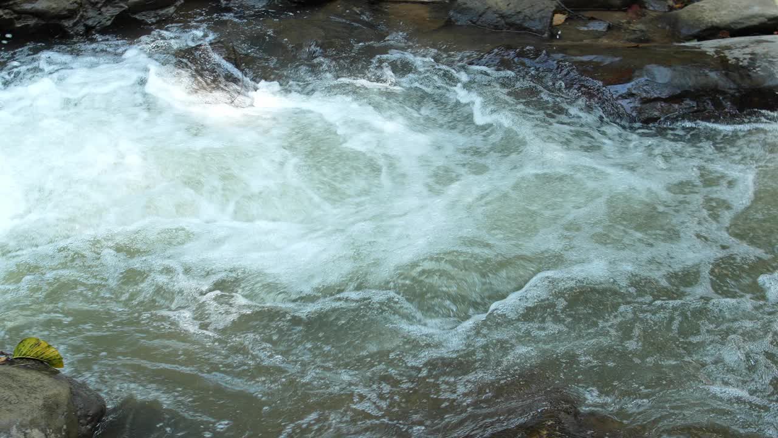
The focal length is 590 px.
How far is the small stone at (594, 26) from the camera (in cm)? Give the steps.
Edges: (578, 27), (608, 28)
Physical span ≈ 34.2 cm
Span in pixels = √((608 - 578)² + (28 - 27)²) = 30 px
Distance = focal length × physical span / span in pixels = 590 × 34.2 / 30 = 672.6 cm
